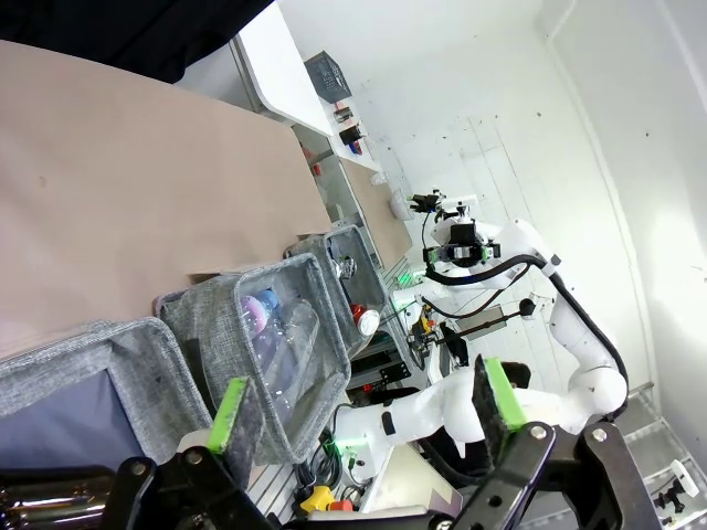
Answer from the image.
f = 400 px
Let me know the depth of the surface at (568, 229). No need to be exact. 319cm.
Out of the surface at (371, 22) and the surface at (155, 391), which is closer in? The surface at (155, 391).
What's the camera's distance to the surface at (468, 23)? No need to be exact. 277cm.
